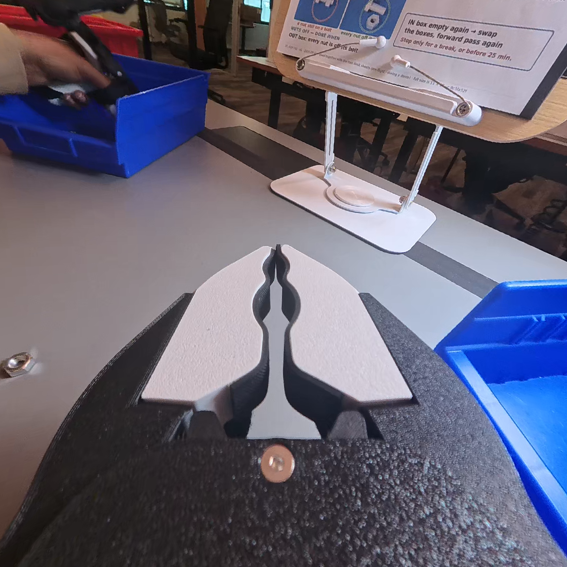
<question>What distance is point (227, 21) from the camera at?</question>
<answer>roughly 109.8 inches</answer>
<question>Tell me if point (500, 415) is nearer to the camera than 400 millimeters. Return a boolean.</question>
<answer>true</answer>
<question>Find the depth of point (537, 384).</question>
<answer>roughly 9.5 inches</answer>
